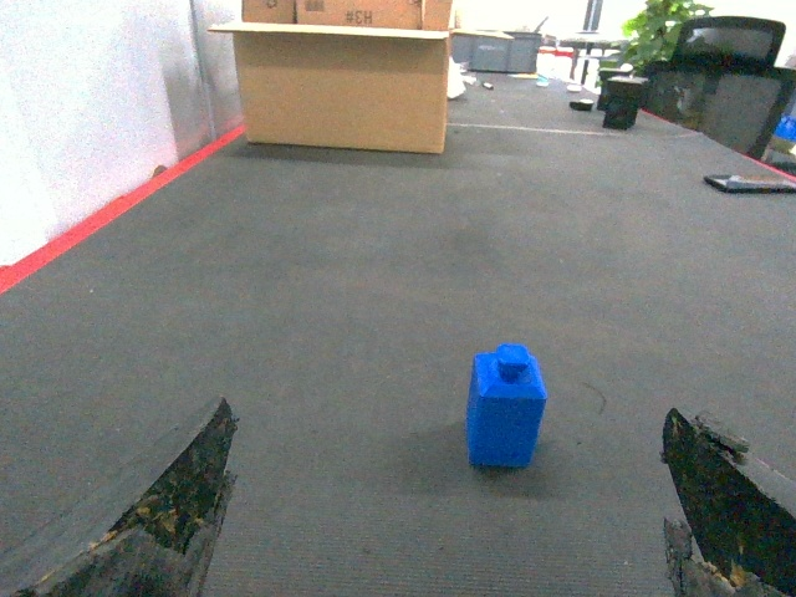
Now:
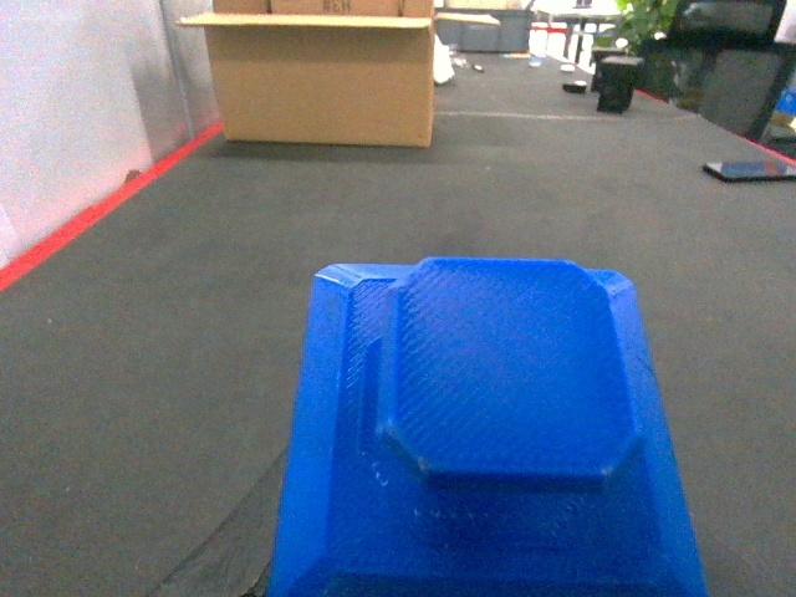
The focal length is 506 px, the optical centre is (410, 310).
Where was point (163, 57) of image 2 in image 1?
[192, 61]
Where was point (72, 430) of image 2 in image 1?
[118, 382]
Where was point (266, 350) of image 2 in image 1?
[294, 321]
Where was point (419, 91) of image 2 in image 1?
[435, 100]
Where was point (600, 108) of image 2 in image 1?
[605, 125]
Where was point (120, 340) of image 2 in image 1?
[156, 309]
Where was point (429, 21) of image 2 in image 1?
[447, 34]
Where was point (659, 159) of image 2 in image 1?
[663, 171]
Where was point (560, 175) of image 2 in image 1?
[568, 182]
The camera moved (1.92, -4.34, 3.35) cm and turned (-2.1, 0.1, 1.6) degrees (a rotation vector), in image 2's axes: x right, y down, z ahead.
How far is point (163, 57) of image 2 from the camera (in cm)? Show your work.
Same point in image 1: (192, 61)
Lens distortion: small
With the camera's turn undone = (192, 61) rotated by (2.1, -0.1, -1.6) degrees = (180, 44)
Disparity in x = 180 - 163 = 17 px
Pixels from centre = 180 - 410 = -230 px
Depth = (focal length · move right - pixels from centre · move ahead) / disparity = (506 · 1.92 - (-230) · 3.35) / 17 = (971.52 - (-770.5)) / 17 = 1742.02 / 17 = 102.5 cm
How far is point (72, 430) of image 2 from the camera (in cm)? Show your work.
Same point in image 1: (118, 382)
Lens distortion: small
With the camera's turn undone = (118, 382) rotated by (2.1, -0.1, -1.6) degrees = (120, 371)
Disparity in y = 371 - 430 = -59 px
Pixels from centre = 371 - 310 = 61 px
Depth = (focal length · move down - pixels from centre · move ahead) / disparity = (506 · (-4.34) - 61 · 3.35) / (-59) = (-2196.04 - 204.35) / (-59) = -2400.39 / (-59) = 40.7 cm
